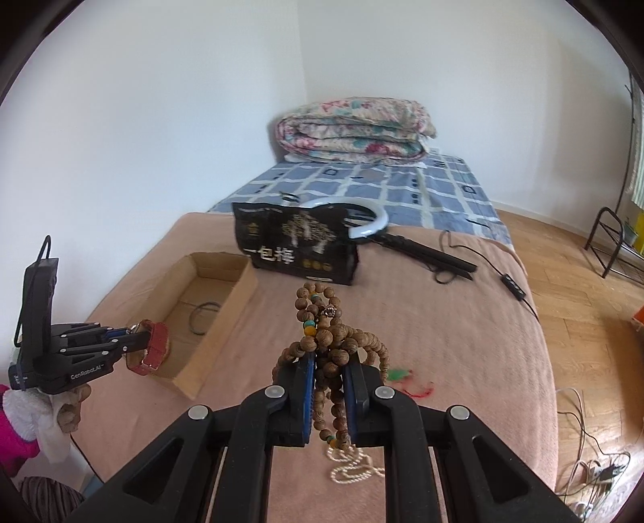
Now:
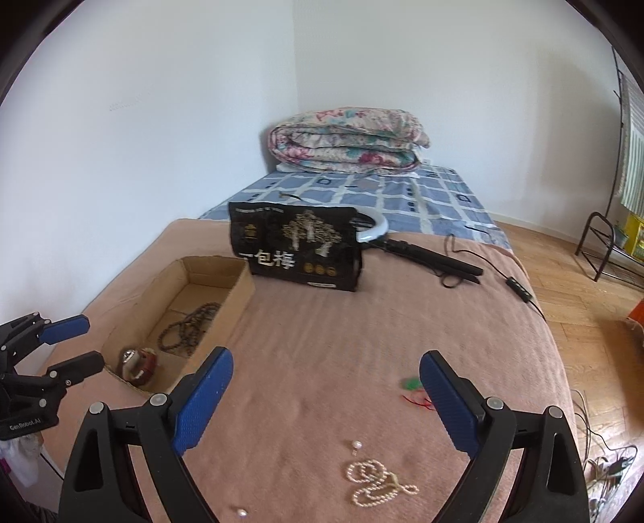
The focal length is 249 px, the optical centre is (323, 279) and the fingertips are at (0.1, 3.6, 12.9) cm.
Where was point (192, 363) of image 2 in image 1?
[199, 351]
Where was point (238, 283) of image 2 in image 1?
[241, 279]
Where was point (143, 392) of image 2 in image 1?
[157, 378]
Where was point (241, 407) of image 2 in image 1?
[241, 389]
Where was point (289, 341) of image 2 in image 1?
[286, 331]
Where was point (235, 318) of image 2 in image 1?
[239, 310]
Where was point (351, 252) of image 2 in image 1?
[345, 249]
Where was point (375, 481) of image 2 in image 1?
[352, 461]
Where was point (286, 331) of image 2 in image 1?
[284, 322]
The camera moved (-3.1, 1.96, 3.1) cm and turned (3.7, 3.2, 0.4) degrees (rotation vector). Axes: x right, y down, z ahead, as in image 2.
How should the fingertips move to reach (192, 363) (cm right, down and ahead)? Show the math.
In image 1: (199, 351)
Lens distortion: significant, but it mostly cancels in the depth
With the camera's turn undone = (199, 351) rotated by (-3.7, -3.2, -0.4) degrees = (179, 372)
Parallax in x = 179 - 192 = -13 px
Pixels from centre = 179 - 323 = -144 px
Depth = (focal length * move right - pixels from centre * move ahead) / parallax = (249 * (-3.1) - (-144) * 3.1) / (-13) = (-771.9 - (-446.4)) / (-13) = -325.5 / (-13) = 25.0 cm
Right of the camera ≈ -15.3 cm
Down from the camera ≈ 9.9 cm
From the fingertips = (right, down, depth) - fingertips = (-15.3, 9.9, 25.0) - (0.1, 3.6, 12.9) = (-15.4, 6.3, 12.1) cm
Between the fingers? no
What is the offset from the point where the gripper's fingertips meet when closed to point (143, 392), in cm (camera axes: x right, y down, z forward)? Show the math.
In image 1: (157, 378)
Lens distortion: too large to triangulate
Estimated depth ≈ 20.5 cm
Right of the camera ≈ -20.5 cm
Down from the camera ≈ 12.9 cm
From the fingertips = (right, down, depth) - fingertips = (-20.5, 12.9, 20.5) - (0.1, 3.6, 12.9) = (-20.6, 9.3, 7.6) cm
Between the fingers? no
